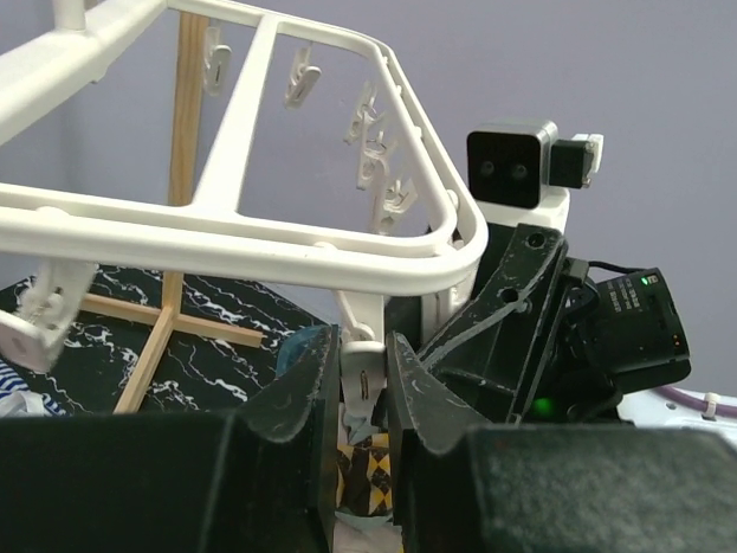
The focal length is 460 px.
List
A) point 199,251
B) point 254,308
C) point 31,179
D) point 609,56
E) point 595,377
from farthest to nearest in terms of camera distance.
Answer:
1. point 254,308
2. point 31,179
3. point 609,56
4. point 595,377
5. point 199,251

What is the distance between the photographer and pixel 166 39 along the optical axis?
0.678 metres

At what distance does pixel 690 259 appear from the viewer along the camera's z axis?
0.590 meters

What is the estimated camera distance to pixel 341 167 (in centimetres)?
71.4

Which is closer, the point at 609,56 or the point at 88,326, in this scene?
the point at 609,56

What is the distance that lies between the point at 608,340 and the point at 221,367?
21.14 inches

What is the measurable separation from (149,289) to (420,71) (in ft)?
1.697

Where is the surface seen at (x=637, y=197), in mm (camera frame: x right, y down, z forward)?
(339, -100, 575)

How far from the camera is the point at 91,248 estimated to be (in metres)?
0.126

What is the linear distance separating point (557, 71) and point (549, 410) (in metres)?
0.436

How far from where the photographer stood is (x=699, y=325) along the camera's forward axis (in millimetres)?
625

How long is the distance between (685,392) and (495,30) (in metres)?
0.455

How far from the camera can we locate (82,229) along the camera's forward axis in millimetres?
125

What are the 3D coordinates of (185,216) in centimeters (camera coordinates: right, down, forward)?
(-5.3, -1.7, 13.4)

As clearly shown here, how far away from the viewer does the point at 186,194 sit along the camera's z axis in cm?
54.8

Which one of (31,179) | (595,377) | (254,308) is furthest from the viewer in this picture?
(254,308)

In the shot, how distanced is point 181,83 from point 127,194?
37.5cm

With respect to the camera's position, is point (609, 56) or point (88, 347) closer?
point (609, 56)

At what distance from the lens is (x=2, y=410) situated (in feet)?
1.413

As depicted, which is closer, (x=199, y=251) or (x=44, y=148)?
(x=199, y=251)

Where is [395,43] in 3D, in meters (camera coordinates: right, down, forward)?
(0.036, -0.305, 0.604)

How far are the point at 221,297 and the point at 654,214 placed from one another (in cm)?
64.1

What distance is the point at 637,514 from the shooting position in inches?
1.16
